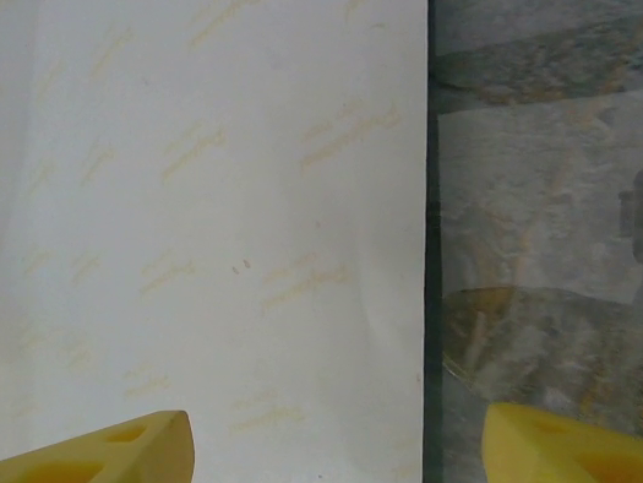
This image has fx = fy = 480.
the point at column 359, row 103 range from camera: 15.3 centimetres
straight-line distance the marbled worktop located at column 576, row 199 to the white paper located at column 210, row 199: 13.2 centimetres
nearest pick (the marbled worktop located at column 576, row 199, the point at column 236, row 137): the marbled worktop located at column 576, row 199
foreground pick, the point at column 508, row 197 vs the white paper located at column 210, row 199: the point at column 508, row 197
